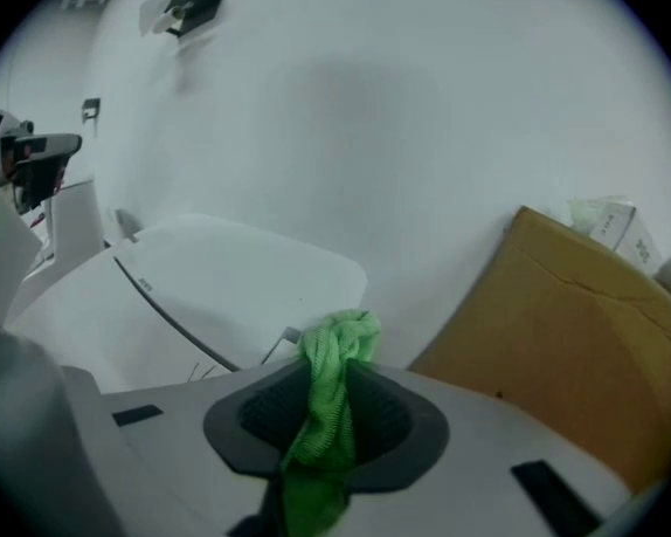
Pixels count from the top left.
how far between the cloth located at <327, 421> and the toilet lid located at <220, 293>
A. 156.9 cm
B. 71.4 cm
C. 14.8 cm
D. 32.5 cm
C
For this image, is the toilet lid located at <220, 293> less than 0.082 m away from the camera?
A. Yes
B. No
B
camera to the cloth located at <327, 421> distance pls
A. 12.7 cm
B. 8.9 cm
B
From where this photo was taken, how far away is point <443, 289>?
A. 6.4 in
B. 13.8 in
B
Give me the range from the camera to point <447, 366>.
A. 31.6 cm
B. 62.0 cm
A
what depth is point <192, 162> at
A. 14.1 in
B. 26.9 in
A
